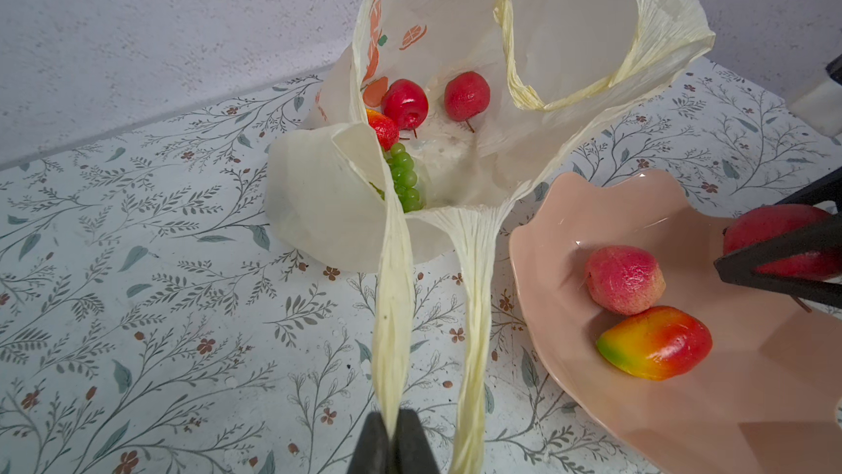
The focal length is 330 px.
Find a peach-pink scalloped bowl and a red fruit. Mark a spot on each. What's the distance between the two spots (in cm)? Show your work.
Peach-pink scalloped bowl: at (734, 425), depth ≈ 23.7 cm
Red fruit: at (404, 104), depth ≈ 40.3 cm
Difference in the image plane ≈ 36.5 cm
Depth difference = 40.3 - 23.7 = 16.6 cm
Straight-line distance = sqrt(difference in the image plane^2 + depth difference^2) = sqrt(36.5^2 + 16.6^2) = 40.1 cm
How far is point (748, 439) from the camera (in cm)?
22.4
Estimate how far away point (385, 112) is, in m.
0.42
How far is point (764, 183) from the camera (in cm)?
39.9
